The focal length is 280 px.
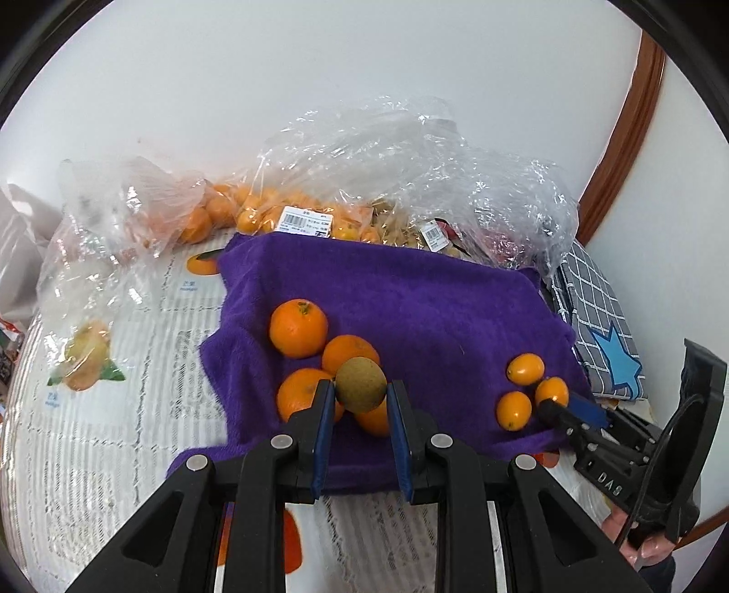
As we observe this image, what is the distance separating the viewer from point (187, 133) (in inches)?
9.81

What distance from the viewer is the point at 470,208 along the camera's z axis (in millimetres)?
343

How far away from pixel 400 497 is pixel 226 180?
36.6 centimetres

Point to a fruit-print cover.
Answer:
(114, 456)

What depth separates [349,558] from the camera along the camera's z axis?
0.400 ft

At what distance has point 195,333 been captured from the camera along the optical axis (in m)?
0.197

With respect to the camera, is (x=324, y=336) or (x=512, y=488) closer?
(x=512, y=488)

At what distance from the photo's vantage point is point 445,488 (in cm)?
6.1

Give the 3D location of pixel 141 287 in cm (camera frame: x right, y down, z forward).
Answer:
(-19.9, -2.7, 19.8)

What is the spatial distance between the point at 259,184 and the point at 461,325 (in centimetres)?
27.2

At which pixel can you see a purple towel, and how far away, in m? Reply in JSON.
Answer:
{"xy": [410, 301], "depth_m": 0.280}

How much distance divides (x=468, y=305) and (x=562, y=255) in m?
0.186

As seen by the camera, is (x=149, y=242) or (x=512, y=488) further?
(x=149, y=242)

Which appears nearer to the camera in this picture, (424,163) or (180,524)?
(180,524)

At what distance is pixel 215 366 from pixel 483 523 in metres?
0.161

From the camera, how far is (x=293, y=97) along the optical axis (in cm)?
26.2

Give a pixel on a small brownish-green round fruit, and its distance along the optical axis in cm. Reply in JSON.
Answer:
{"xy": [360, 384], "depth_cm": 11.7}

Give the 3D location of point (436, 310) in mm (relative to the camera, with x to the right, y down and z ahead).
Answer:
(78, -6, 280)

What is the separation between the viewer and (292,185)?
29.4 centimetres

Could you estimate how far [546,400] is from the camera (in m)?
0.189
